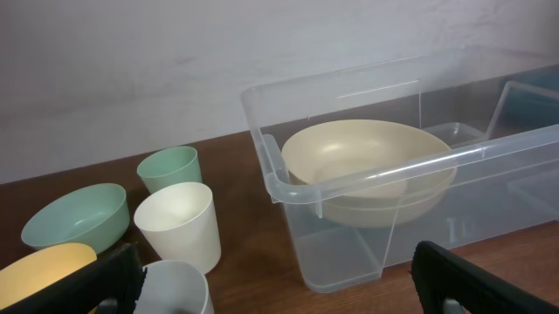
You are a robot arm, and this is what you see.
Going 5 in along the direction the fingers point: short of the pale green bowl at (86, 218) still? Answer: yep
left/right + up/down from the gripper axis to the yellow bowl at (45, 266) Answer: left: 25.2 cm, down: 16.6 cm
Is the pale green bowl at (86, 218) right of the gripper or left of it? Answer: left
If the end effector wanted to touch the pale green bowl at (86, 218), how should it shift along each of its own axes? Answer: left: 28.7 cm, down: 19.1 cm, forward: 26.2 cm
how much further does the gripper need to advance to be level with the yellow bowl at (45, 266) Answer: 14.8 cm
